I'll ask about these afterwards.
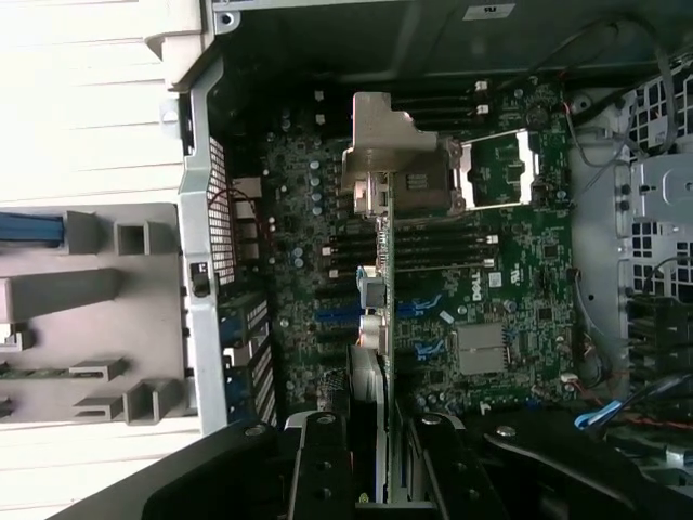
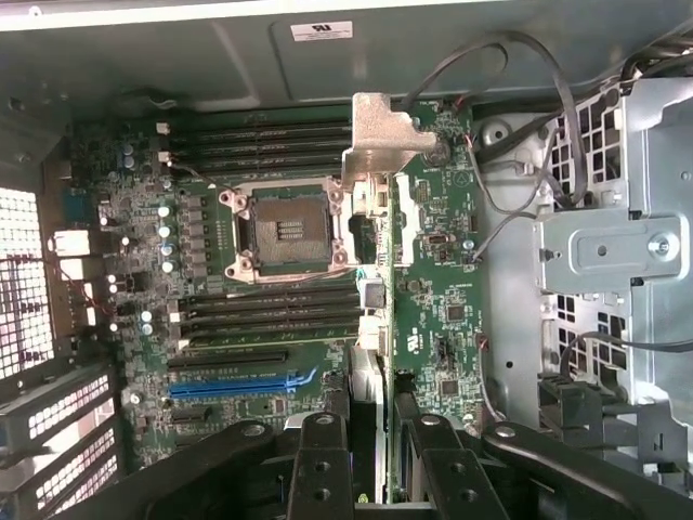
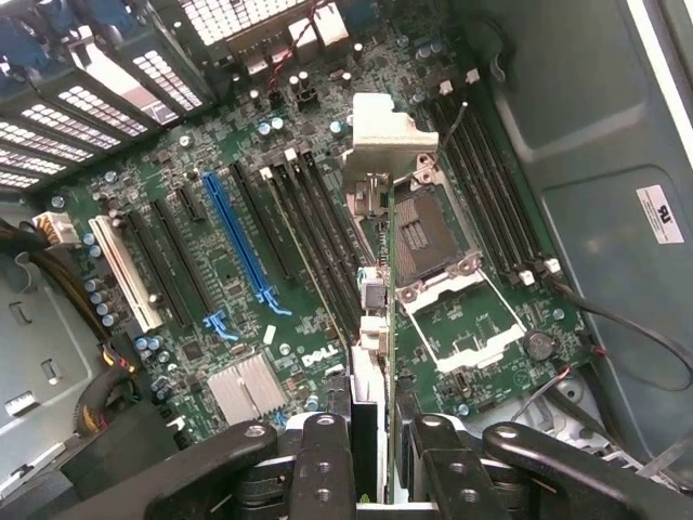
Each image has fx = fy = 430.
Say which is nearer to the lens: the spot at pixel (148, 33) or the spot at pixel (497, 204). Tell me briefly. The spot at pixel (148, 33), it seems.
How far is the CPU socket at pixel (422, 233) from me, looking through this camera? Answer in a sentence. It's 30.9 centimeters away.
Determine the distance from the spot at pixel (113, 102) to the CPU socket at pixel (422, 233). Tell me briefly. ~21.1 centimeters
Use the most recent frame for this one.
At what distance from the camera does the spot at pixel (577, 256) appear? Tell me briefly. Somewhere near 29.4 centimeters.
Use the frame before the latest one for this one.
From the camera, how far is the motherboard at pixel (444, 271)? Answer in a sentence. That's 32.7 centimeters.
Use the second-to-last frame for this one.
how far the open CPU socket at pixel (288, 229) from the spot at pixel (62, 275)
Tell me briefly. Around 16.0 centimeters, point to point.
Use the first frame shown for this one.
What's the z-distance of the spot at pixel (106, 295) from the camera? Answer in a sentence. I'd say 39.2 centimeters.
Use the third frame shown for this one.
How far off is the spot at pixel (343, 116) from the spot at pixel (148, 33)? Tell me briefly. 14.2 centimeters or so.
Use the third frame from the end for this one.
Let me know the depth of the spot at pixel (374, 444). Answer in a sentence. The spot at pixel (374, 444) sits about 12.9 centimeters away.
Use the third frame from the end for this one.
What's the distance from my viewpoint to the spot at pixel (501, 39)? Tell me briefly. 31.9 centimeters from the camera.
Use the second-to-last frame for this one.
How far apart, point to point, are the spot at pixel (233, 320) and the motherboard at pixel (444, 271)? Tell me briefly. About 16.5 centimeters, straight-line.
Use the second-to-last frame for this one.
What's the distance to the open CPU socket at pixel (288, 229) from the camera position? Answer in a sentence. The open CPU socket at pixel (288, 229) sits about 32.1 centimeters away.
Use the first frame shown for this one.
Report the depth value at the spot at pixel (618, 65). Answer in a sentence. It's roughly 37.8 centimeters from the lens.
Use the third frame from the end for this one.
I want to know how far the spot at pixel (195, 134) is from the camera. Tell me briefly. About 25.2 centimeters.
